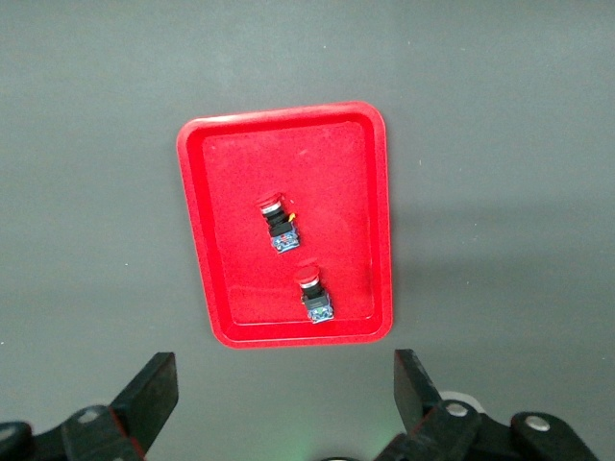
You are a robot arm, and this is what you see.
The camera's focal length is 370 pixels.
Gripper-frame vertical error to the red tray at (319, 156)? Up 13.6 cm.
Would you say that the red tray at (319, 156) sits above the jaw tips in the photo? Yes.
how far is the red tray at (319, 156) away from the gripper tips About 36.7 cm.
